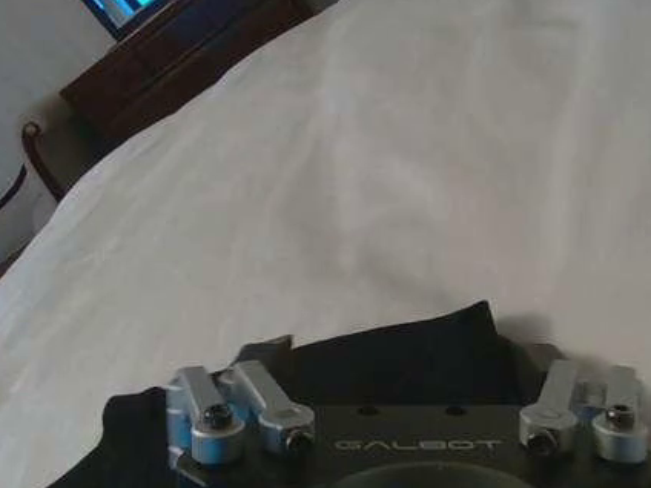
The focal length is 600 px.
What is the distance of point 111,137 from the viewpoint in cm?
288.5

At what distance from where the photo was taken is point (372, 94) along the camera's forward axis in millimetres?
444

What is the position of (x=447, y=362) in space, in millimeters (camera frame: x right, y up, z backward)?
(40, -39, -196)

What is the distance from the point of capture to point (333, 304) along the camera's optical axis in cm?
27.8

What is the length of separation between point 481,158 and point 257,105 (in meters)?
0.482

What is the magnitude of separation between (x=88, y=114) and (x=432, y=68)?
273.0 centimetres

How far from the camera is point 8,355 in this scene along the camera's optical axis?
525mm

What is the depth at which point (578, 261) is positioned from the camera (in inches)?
8.00

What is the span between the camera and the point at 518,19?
1.252ft

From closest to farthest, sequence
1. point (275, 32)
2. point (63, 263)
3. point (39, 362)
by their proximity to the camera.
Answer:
point (39, 362) < point (63, 263) < point (275, 32)

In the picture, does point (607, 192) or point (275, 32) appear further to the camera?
point (275, 32)

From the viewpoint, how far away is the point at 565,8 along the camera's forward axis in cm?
34.9

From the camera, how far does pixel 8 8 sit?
3065 mm

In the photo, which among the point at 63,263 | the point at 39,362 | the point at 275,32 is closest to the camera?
the point at 39,362

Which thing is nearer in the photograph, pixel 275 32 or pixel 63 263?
pixel 63 263

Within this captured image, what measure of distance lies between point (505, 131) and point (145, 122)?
2.772 meters

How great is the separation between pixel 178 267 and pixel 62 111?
2.686m

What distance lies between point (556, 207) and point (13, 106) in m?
3.597

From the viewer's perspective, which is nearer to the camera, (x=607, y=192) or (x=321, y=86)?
(x=607, y=192)

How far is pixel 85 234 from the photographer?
73.3cm

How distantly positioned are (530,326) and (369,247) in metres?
0.111

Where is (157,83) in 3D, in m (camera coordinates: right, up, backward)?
(-0.762, 0.733, -2.769)

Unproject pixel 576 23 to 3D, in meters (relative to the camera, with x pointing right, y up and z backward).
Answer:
(0.142, 0.125, -0.327)
